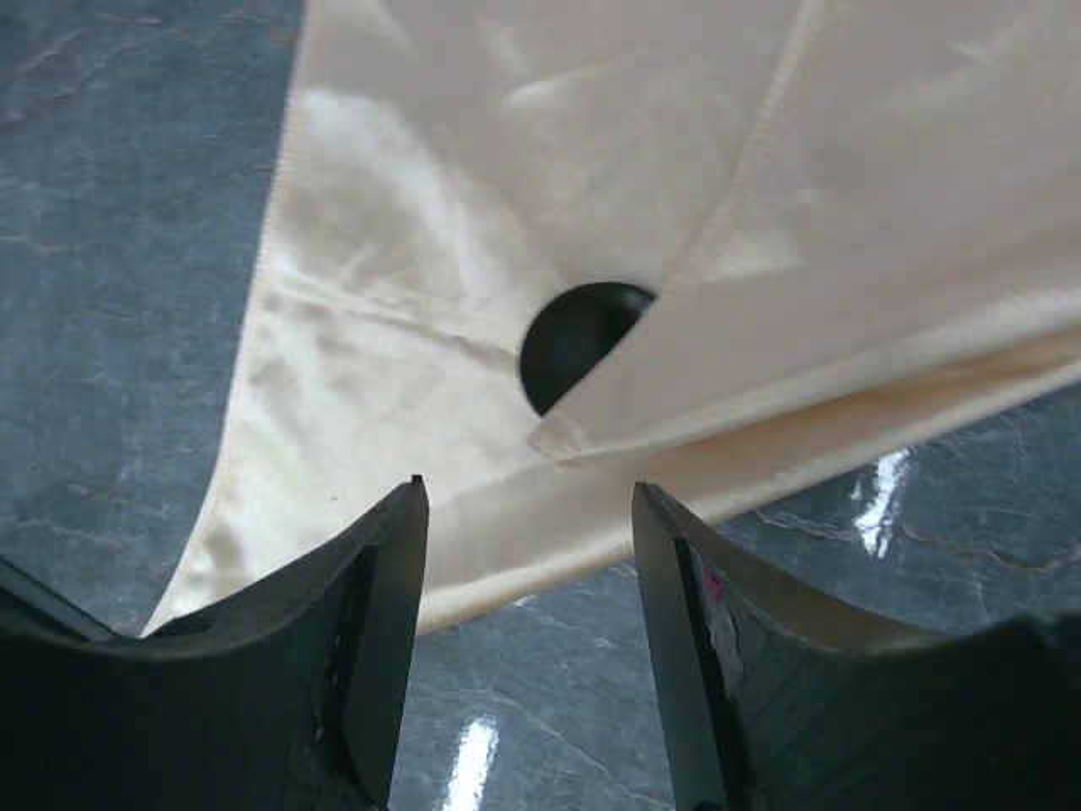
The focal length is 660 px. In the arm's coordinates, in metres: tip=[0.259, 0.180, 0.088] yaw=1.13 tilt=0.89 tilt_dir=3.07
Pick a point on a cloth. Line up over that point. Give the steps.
Cloth: at (838, 181)
Going straight down, the gripper lands at: (598, 468)
Gap right in the picture ≈ 0.064 m
Gap up in the picture ≈ 0.082 m
Picture right, in the arm's axes = (cos(yaw), sin(yaw)) = (cos(1.13), sin(1.13)) = (0.427, 0.904)
Picture up, in the arm's axes = (-sin(yaw), cos(yaw)) = (-0.904, 0.427)
Move = gap right · picture right + gap up · picture up = 0.064 · (0.427, 0.904) + 0.082 · (-0.904, 0.427) = (-0.047, 0.093) m
Goal = tip + move = (0.259, 0.180) + (-0.047, 0.093) = (0.212, 0.273) m
Length of the move = √((-0.047)² + 0.093²) = 0.104 m
Lined up before moving (within 0.02 m)? 0.104 ≥ 0.02, so no
